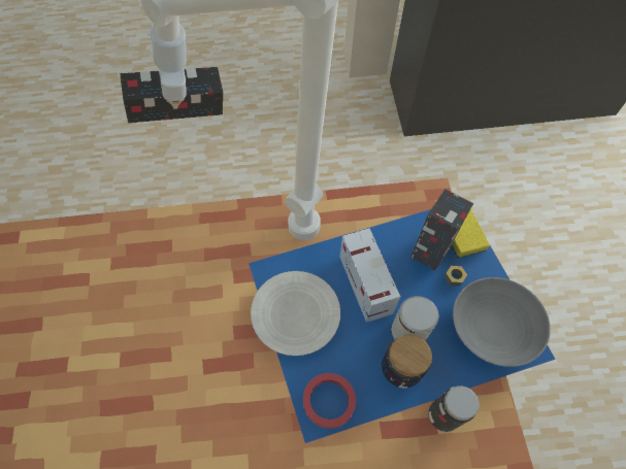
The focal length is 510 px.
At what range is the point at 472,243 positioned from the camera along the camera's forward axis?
1150 mm

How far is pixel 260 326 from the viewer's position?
1.062m

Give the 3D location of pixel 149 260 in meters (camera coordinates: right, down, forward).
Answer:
(-0.379, 0.060, 1.152)

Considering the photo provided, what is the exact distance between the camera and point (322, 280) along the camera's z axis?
43.73 inches

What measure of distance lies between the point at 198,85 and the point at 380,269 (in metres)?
0.562

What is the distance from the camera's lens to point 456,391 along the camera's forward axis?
2.909 feet

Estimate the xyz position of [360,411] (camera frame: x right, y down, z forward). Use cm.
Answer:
(9.2, 34.9, 99.3)

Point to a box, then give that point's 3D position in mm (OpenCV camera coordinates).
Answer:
[440,229], at (248, -9, 1014)

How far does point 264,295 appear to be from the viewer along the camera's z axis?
1.097 m

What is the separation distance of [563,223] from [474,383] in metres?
1.131

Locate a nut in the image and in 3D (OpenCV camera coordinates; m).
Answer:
(459, 272), at (0.319, 0.085, 1.133)

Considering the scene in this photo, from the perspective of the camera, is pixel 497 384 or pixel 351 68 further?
pixel 351 68

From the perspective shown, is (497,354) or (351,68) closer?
(497,354)

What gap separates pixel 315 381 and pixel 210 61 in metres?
1.779

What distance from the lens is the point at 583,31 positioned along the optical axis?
176.5cm

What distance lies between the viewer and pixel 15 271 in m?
1.133

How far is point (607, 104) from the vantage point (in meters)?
2.112

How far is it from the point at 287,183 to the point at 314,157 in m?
1.079

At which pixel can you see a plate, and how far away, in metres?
(295, 313), 1.087 metres
